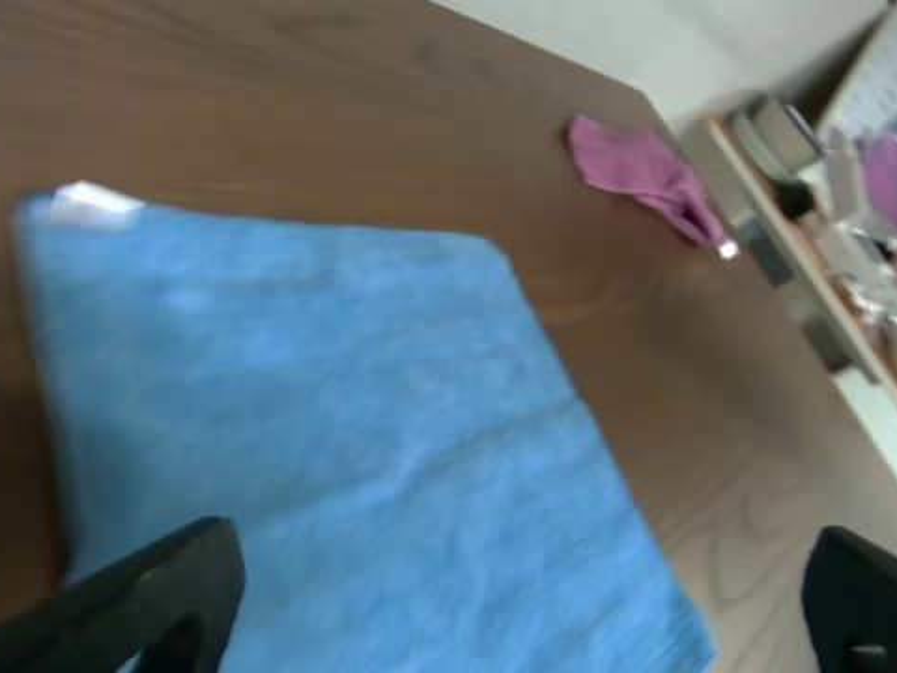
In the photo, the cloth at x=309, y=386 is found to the left of the gripper.
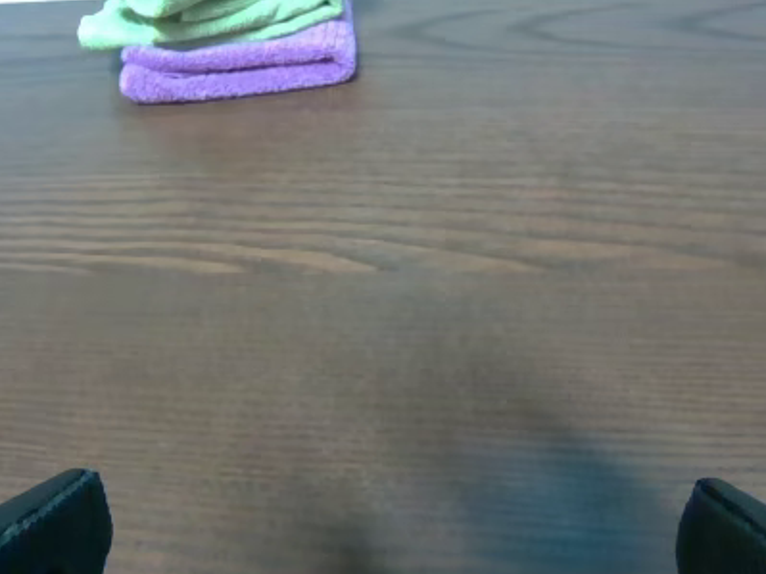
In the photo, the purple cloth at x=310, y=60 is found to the left of the gripper.
